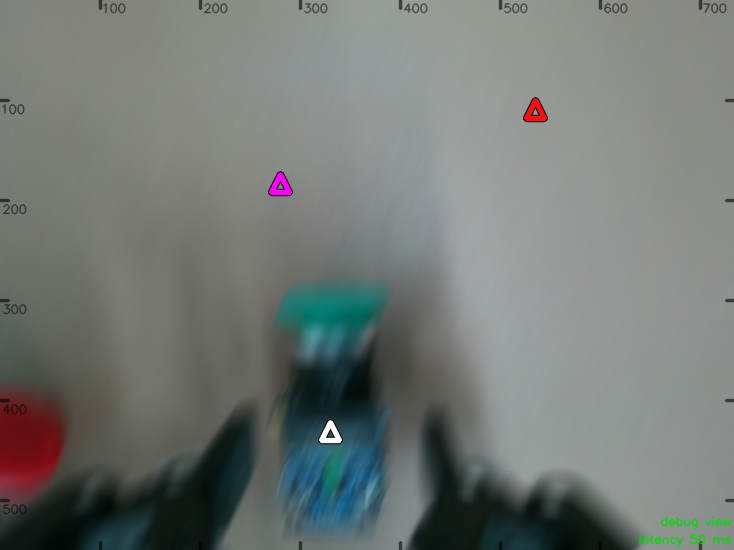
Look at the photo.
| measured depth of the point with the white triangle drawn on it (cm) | 15.0 |
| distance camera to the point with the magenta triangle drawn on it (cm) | 17.5 |
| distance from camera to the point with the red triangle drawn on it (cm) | 17.4 |
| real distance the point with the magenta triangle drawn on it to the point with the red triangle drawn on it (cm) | 10.5 |
